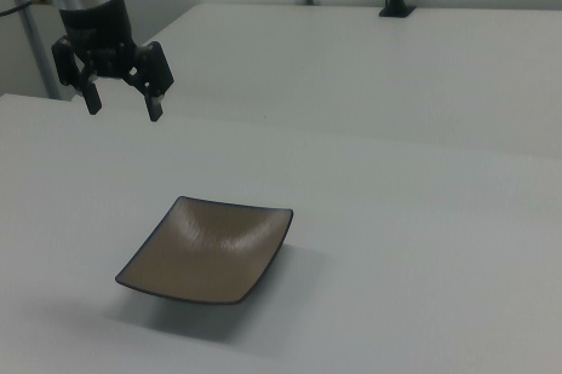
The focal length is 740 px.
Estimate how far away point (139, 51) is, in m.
0.87
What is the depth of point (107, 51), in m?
0.88
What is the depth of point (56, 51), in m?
0.91
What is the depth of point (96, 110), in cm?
96.3
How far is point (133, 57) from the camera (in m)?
0.87
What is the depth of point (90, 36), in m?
0.84
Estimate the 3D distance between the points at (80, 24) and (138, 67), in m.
0.10
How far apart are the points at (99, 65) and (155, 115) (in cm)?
9.1
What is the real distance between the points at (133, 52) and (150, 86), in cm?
4.7
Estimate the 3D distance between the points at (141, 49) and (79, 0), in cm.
9.5
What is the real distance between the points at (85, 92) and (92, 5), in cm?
14.5
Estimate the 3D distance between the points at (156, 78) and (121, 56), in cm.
4.9
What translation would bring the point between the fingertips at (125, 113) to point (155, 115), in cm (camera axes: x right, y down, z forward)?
4.2, 0.5, -2.8
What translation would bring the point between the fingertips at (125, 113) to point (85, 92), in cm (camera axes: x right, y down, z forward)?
-4.9, -2.5, -1.2
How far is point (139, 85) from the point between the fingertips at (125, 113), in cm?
7.1
